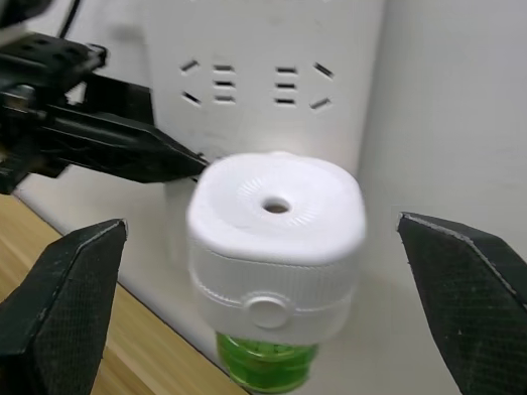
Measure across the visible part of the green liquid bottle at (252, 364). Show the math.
Physical size ≈ 3.3 cm
Edges: (222, 361), (308, 371)
Apparent size = √((308 - 222)² + (371 - 361)²) = 87 px
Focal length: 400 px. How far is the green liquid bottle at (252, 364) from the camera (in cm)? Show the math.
Depth = focal length × physical size / apparent size = 400 × 3.3 / 87 = 15.2 cm
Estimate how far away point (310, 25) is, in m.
0.134
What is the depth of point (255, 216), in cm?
11.8
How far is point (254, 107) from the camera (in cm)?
15.4
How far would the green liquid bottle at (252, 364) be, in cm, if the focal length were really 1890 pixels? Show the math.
Depth = focal length × physical size / apparent size = 1890 × 3.3 / 87 = 71.7 cm
